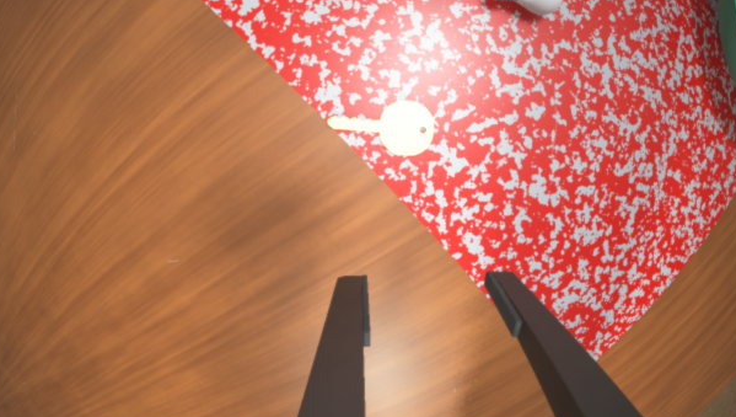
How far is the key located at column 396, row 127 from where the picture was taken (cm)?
It's roughly 17.0 cm from the lens.

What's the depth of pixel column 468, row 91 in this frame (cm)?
The camera is 17.0 cm from pixel column 468, row 91.

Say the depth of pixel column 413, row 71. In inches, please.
Its depth is about 6.6 in.

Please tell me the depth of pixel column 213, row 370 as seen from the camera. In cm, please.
Roughly 20.7 cm.

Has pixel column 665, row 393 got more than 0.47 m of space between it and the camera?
no

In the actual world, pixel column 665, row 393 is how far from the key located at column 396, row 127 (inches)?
Estimated: 14.5 in.

